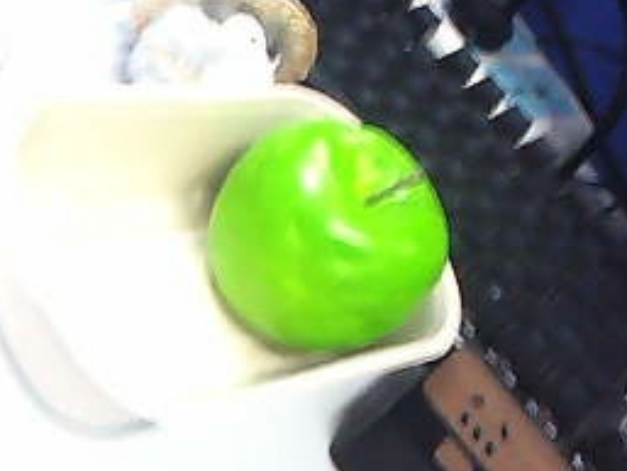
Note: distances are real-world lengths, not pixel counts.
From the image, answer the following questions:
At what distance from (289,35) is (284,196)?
8.3cm

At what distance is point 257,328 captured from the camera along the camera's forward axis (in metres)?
0.39

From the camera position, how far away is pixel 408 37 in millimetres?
530

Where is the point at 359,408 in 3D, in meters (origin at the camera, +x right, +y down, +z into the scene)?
(0.017, 0.064, 0.428)

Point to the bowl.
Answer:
(98,325)

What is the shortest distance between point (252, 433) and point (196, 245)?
0.239ft

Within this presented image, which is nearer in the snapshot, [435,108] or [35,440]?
[35,440]

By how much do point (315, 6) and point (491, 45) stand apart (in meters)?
0.13

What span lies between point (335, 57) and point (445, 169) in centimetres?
6.8

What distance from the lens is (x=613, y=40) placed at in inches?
24.72

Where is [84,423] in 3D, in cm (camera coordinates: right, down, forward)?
(-6.8, 5.6, 33.2)

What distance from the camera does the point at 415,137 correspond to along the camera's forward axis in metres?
0.49

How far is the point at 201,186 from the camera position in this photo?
42.3 cm

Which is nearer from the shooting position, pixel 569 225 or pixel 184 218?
pixel 184 218

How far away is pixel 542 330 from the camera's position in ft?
1.52

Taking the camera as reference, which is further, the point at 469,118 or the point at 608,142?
the point at 608,142

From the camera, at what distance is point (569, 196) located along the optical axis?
52.7 cm

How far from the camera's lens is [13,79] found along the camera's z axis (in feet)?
1.32
